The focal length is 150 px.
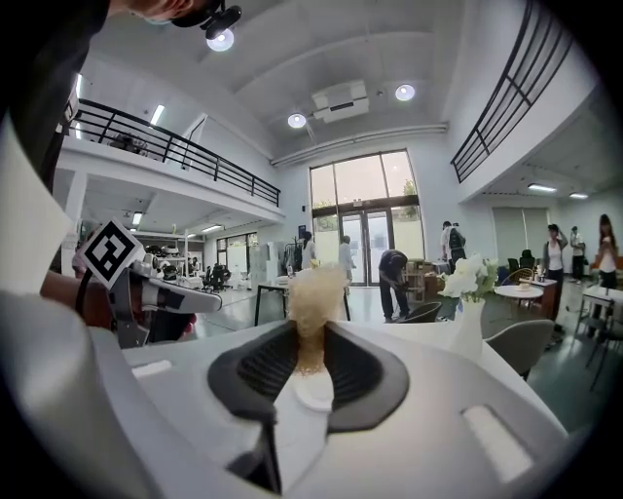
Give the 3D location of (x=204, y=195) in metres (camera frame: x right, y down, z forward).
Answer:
(-2.364, -1.173, 2.708)

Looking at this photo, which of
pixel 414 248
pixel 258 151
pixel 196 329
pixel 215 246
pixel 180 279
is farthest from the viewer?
pixel 215 246

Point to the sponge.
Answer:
[313, 291]

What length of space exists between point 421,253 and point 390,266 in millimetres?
2880

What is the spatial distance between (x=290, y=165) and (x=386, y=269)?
17.893 feet

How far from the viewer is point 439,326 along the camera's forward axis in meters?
0.48

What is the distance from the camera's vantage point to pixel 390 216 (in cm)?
428.6

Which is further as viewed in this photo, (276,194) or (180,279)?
(276,194)

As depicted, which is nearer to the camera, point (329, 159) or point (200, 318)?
point (200, 318)

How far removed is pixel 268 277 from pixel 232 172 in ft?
11.66

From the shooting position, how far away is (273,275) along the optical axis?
4.93 meters

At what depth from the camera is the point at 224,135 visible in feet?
10.98

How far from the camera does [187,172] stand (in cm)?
224.6

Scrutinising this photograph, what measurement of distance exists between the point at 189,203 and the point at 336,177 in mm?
4829

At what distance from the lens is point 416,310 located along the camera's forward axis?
1.16m

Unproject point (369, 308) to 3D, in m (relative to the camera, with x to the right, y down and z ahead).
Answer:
(1.222, 1.277, 2.874)

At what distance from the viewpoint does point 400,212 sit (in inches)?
163.73

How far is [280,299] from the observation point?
12.128 ft
